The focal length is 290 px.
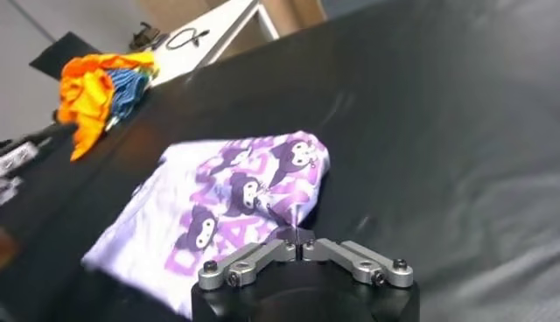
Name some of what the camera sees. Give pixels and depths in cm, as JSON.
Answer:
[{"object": "shirt", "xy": [228, 197], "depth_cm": 27.8}]

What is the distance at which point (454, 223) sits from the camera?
185 mm

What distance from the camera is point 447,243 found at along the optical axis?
0.589ft

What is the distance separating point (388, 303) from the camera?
0.439 ft

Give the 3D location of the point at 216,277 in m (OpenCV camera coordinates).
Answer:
(-0.034, 0.058, 0.150)

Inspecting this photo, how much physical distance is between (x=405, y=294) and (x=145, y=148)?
544mm

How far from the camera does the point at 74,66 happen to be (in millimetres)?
806

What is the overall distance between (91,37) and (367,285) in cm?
427.0

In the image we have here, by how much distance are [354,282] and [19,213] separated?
2.995 ft

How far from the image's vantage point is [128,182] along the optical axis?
50.3cm

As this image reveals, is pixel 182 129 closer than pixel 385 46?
No

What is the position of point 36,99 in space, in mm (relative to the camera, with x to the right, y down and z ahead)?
(-2586, -707, 3001)

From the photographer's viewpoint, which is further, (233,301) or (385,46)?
(385,46)

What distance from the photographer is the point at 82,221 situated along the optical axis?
490 mm

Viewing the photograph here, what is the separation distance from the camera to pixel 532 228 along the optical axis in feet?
0.530

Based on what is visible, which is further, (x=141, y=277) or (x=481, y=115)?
(x=141, y=277)

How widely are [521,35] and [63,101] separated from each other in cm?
101.4

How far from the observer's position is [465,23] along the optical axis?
30.3 centimetres
